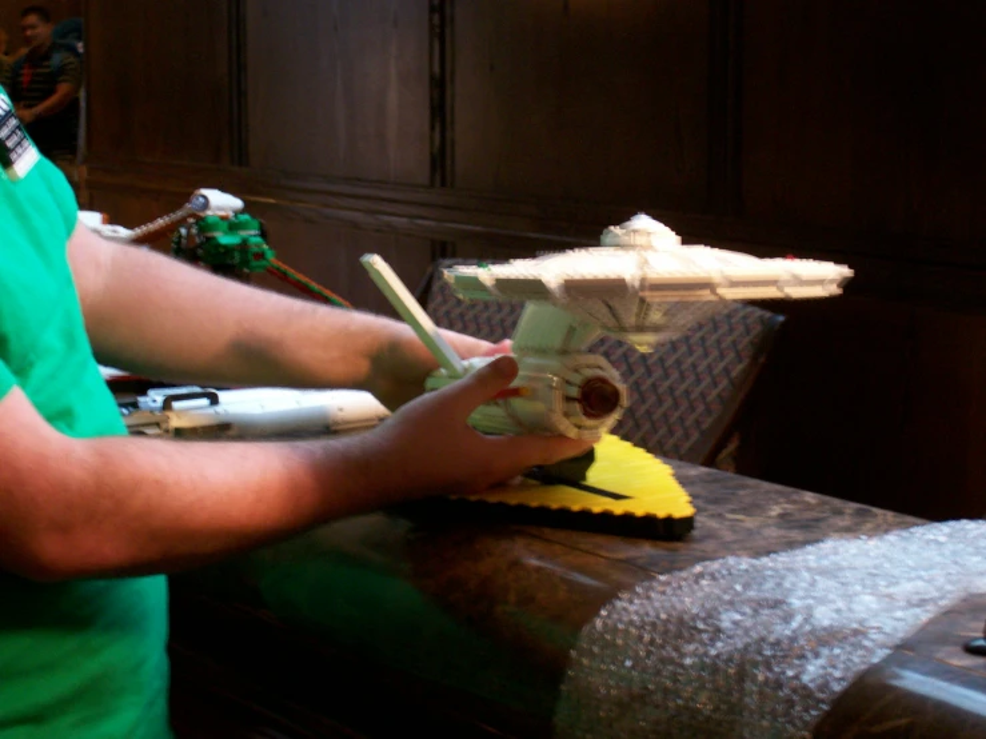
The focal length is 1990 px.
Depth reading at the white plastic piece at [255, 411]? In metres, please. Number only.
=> 1.90
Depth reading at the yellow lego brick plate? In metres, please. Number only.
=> 1.60
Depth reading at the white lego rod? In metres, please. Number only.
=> 1.66
